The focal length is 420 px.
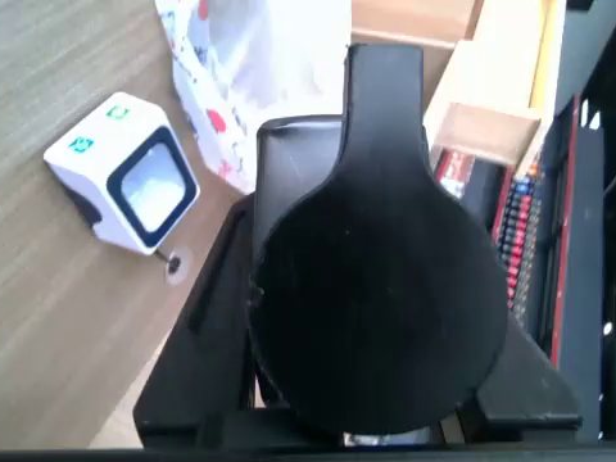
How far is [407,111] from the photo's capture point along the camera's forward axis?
0.215 feet

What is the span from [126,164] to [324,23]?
0.279 m

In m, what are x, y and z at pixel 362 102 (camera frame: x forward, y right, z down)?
(0.065, 0.008, -0.020)

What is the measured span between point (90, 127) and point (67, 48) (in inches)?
2.46

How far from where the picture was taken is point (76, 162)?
1.061 ft

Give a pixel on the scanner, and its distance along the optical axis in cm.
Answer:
[130,185], 35.1 cm

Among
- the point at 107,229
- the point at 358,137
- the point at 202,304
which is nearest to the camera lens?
the point at 358,137

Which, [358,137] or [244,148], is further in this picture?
[244,148]

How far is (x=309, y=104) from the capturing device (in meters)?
0.552

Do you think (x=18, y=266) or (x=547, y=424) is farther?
(x=18, y=266)

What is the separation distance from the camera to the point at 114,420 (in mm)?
522

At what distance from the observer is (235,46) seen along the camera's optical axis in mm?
520

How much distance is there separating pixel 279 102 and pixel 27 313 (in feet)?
1.278

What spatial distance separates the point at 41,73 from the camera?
0.308 metres

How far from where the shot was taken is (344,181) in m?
0.061

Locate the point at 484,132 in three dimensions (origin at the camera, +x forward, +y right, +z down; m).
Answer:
(0.917, 0.379, -0.212)

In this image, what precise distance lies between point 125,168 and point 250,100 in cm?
27.7

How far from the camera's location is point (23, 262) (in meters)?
0.346
